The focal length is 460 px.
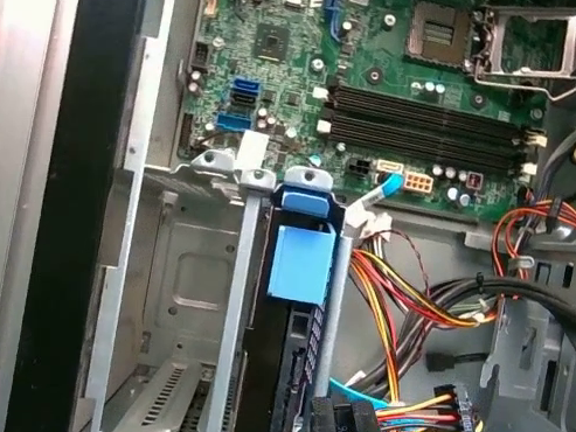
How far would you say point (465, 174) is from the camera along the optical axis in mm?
305

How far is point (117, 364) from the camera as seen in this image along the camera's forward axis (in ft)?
0.82

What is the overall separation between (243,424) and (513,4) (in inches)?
12.63

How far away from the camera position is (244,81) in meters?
0.30

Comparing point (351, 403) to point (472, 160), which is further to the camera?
point (472, 160)

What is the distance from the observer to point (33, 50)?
12.64 inches

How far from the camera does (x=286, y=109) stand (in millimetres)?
310

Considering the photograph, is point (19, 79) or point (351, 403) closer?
point (351, 403)

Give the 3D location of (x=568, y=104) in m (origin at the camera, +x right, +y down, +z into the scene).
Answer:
(0.199, -0.080, 0.320)

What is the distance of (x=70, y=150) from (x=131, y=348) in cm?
16.6

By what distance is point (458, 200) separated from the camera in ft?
1.01

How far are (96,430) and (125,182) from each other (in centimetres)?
8.3

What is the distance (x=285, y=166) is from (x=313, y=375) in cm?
16.4

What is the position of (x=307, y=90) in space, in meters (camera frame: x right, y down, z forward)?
(0.013, -0.083, 0.311)

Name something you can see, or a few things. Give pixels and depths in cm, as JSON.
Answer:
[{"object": "dark rectangular blue-clipped disk", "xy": [297, 306], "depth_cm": 17.1}]

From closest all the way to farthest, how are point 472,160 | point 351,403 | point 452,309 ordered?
point 351,403, point 452,309, point 472,160

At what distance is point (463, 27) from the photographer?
1.035 feet

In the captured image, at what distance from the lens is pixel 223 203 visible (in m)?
0.32
